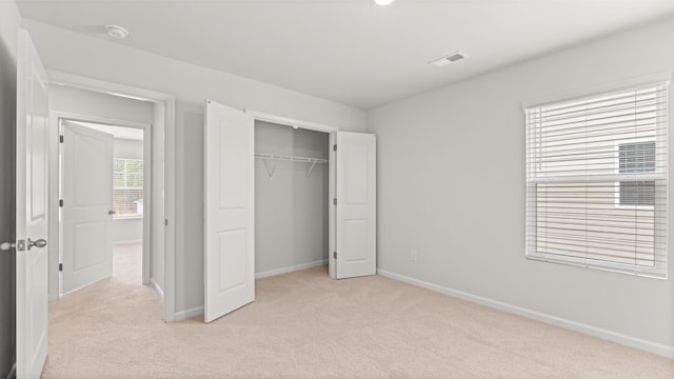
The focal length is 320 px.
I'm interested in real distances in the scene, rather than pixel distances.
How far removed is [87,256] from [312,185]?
10.4 ft

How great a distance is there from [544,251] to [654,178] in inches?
40.1

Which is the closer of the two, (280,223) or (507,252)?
(507,252)

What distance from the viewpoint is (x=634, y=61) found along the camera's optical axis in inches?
98.8

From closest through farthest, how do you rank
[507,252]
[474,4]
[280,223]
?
[474,4]
[507,252]
[280,223]

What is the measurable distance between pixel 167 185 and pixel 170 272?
82 centimetres

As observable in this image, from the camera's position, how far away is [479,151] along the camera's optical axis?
3506 mm

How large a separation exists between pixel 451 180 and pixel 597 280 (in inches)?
64.8

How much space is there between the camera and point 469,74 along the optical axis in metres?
3.44

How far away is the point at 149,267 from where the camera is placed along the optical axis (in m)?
4.23

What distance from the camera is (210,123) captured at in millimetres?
2988

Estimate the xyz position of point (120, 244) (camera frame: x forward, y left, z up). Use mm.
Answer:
(7352, 5033, -1286)

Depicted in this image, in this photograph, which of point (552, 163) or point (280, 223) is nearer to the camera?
point (552, 163)

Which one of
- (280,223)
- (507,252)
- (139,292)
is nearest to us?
(507,252)

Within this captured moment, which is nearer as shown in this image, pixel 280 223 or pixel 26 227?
pixel 26 227

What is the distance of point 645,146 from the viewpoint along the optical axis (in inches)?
97.7

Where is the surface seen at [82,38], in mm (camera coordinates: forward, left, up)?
(2580, 2076, 1233)

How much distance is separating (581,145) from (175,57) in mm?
3818

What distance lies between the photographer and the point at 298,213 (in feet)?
16.5

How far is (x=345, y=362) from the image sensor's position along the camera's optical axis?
89.8 inches

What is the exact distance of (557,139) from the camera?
116 inches

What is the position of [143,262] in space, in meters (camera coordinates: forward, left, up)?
(4.24, 2.59, -0.98)

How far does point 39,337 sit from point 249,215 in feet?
6.04
